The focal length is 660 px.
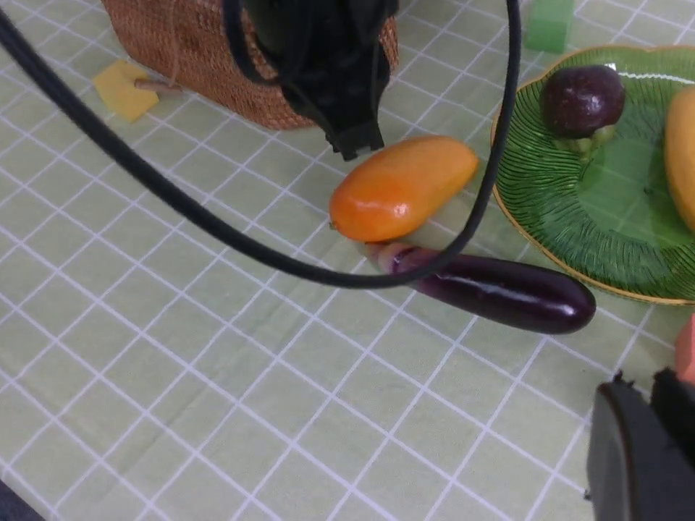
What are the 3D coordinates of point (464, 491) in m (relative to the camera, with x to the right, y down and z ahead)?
(0.071, 0.141, 0.394)

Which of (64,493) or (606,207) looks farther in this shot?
(606,207)

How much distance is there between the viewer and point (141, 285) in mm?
511

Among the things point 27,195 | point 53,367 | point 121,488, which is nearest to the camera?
point 121,488

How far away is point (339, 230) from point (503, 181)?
0.132 m

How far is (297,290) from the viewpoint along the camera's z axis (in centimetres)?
49.1

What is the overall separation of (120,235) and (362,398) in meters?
0.246

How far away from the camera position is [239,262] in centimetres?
51.1

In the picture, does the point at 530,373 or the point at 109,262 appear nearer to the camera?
the point at 530,373

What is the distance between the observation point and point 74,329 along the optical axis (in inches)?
19.49

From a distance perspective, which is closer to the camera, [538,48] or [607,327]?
[607,327]

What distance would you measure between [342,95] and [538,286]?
0.631 ft

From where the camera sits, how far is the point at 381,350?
17.88 inches

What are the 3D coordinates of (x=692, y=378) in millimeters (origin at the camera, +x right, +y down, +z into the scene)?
(216, 74, 401)

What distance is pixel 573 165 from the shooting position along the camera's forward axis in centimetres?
52.1

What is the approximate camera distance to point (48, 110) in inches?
25.17

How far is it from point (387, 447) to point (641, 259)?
0.230 meters

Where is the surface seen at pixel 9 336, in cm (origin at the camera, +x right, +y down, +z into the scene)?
(-24.7, 5.6, 49.9)

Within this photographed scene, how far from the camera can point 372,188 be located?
474 mm

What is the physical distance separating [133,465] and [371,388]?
0.160 metres

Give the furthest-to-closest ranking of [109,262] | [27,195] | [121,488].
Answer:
[27,195] > [109,262] > [121,488]

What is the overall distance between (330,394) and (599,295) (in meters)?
0.203

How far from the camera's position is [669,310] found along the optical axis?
0.445m
